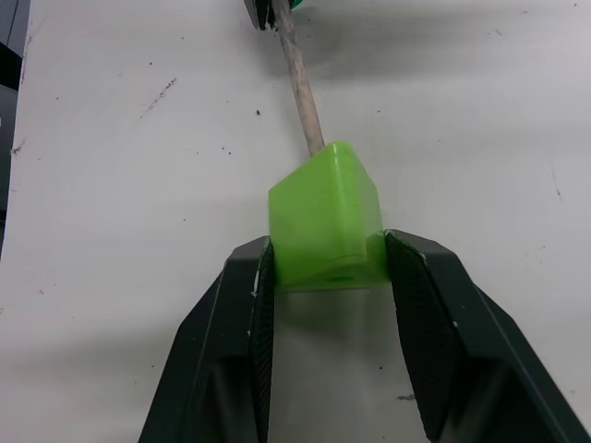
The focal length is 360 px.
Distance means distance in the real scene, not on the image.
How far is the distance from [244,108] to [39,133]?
0.07 meters

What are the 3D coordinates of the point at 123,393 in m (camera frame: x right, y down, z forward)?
(-0.042, 0.043, 0.088)

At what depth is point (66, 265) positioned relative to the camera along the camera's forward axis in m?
0.10

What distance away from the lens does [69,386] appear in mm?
88

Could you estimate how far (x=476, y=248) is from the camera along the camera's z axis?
10.4 cm

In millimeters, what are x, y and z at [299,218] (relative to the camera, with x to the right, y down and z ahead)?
(1, 0, 86)

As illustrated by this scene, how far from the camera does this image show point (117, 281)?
97mm

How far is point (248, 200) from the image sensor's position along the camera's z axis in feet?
0.35

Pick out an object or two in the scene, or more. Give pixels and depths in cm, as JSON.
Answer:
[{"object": "light green block", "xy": [328, 217], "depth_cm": 8.0}]

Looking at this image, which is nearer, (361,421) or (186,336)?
(186,336)

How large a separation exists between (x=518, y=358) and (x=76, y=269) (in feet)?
0.34

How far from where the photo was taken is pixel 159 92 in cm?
12.1

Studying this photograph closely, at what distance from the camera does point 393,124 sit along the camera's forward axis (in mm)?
117

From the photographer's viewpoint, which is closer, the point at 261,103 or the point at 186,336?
the point at 186,336

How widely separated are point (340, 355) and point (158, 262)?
55 mm

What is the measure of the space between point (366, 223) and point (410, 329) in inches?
0.97

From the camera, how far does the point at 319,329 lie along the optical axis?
0.10 m

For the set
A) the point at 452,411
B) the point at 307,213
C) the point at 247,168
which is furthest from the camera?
the point at 247,168
